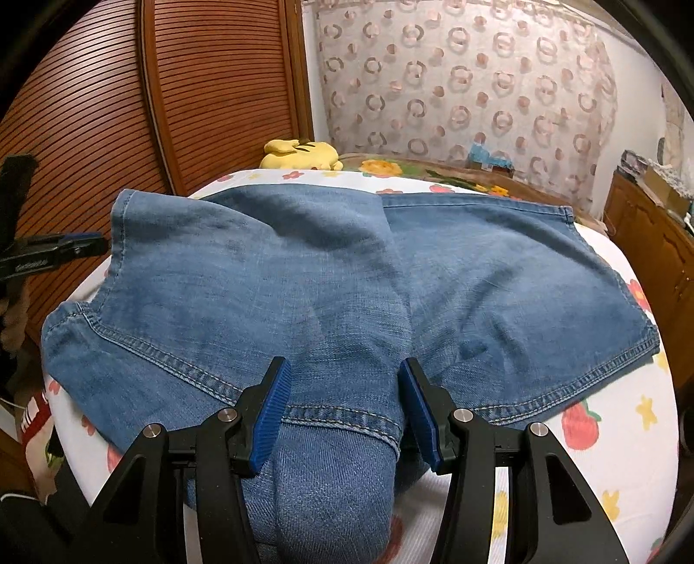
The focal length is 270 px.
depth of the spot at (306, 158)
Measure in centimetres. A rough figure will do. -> about 97 cm
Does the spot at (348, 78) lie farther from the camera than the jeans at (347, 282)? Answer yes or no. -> yes
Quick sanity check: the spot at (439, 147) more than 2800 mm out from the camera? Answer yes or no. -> no
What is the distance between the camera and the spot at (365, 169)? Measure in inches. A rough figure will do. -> about 43 in
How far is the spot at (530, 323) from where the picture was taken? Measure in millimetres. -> about 156 mm
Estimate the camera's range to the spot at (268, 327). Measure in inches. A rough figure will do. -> about 6 in
